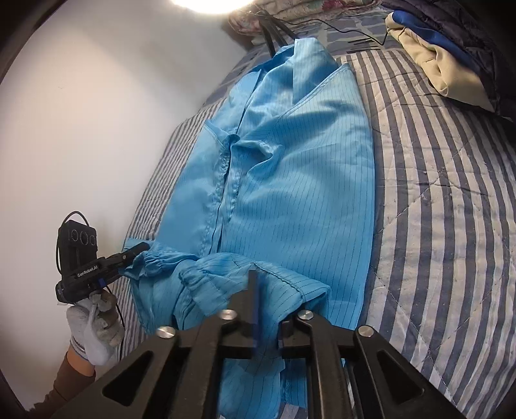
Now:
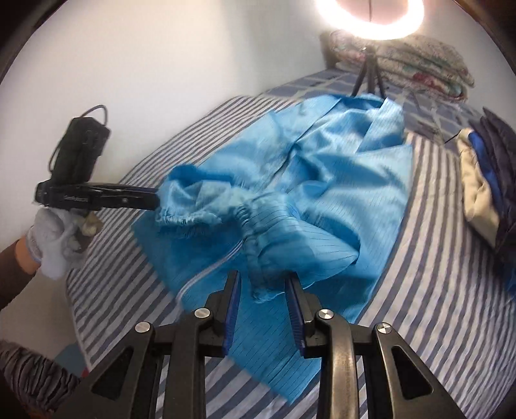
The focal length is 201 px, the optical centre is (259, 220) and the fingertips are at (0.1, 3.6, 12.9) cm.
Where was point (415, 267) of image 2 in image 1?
[415, 187]
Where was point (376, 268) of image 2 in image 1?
[363, 215]
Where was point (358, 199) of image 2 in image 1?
[312, 151]
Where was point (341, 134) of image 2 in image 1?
[272, 100]
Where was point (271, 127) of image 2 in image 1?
[209, 135]
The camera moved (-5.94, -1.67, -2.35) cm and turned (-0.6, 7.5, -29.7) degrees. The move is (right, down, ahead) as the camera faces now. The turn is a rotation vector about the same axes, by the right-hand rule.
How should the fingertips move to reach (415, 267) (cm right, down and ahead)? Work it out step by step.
Same point in image 1: (415, 187)
Lens distortion: too large to triangulate
Depth: about 15.8 cm
Right of the camera: about 16.2 cm
Down from the camera: about 4.8 cm
From the fingertips = (right, down, depth) - fingertips = (16.2, 4.8, 15.8) - (0.1, 3.6, 12.9) = (16.1, 1.2, 2.9) cm
Would closing now pinch that exact spot? no
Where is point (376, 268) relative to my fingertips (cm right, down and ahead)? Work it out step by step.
Same point in image 1: (363, 215)
Lens distortion: too large to triangulate
Depth: about 15.4 cm
Right of the camera: about 10.4 cm
Down from the camera: about 4.3 cm
From the fingertips = (right, down, depth) - fingertips = (10.4, 4.3, 15.4) - (0.1, 3.6, 12.9) = (10.3, 0.7, 2.5) cm
Would closing now pinch that exact spot? no
